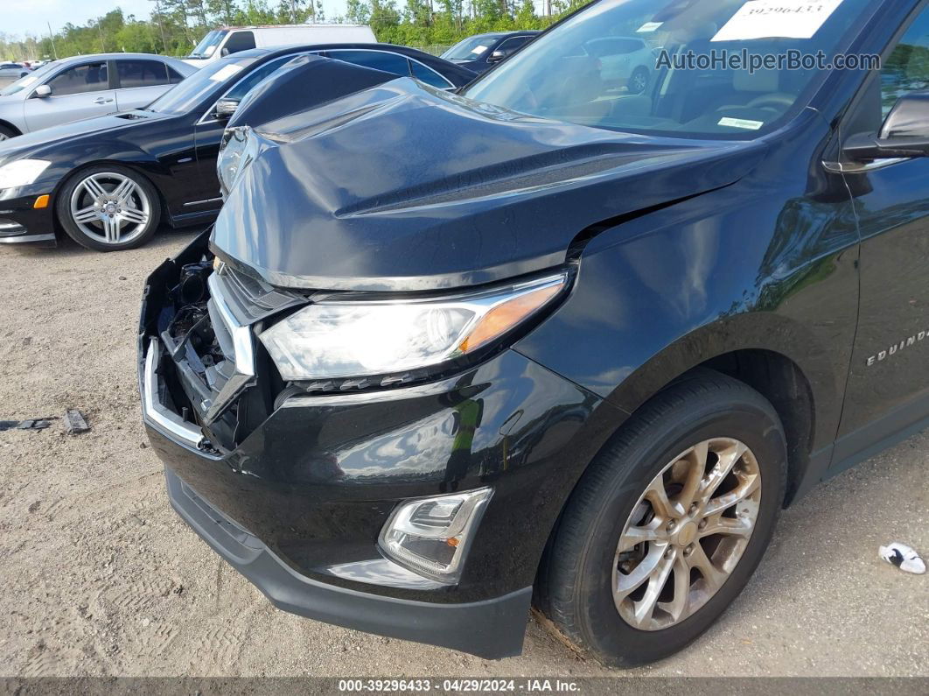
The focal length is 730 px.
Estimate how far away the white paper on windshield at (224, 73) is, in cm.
672.3
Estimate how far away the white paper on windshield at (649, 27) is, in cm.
256.2
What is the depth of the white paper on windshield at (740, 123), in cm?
203.5
